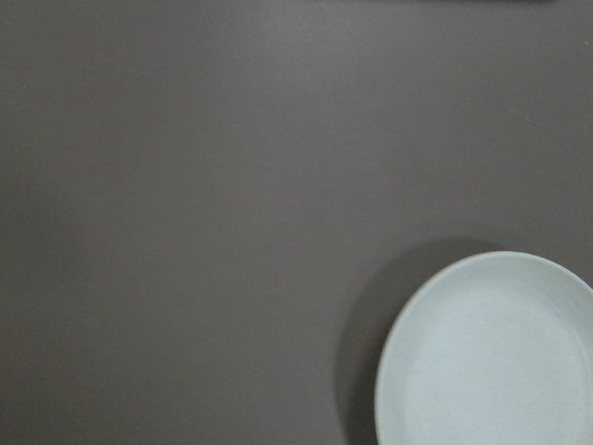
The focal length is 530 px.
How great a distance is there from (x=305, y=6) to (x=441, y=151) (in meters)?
0.13

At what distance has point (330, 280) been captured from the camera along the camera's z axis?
335 millimetres

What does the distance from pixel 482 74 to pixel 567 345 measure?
0.640ft

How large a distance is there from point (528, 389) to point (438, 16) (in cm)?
26.0

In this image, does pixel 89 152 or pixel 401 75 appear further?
pixel 401 75

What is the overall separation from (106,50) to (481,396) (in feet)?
1.04

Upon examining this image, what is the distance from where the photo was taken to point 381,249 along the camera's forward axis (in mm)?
347

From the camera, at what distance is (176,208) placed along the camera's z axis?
12.21 inches

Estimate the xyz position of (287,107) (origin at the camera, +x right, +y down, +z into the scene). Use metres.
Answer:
(-0.005, -0.073, 0.336)

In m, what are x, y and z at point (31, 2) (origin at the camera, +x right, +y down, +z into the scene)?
(-0.151, -0.126, 0.295)

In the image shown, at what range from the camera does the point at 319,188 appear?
33.8 cm

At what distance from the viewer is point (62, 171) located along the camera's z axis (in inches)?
11.55

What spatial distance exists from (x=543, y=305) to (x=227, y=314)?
21.3 centimetres

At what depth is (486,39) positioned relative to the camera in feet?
1.26

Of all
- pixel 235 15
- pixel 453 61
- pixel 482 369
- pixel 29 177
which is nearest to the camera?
pixel 29 177

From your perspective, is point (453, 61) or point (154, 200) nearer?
point (154, 200)

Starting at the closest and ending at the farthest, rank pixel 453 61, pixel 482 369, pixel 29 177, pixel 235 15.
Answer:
pixel 29 177
pixel 235 15
pixel 482 369
pixel 453 61

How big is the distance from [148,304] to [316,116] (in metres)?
0.15

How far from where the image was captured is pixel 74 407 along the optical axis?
0.28m

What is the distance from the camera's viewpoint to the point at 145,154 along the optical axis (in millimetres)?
308

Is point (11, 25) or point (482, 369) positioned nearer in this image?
point (11, 25)

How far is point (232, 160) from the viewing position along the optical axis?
1.057ft

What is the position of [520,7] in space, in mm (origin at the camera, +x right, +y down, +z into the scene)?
(164, -158, 396)
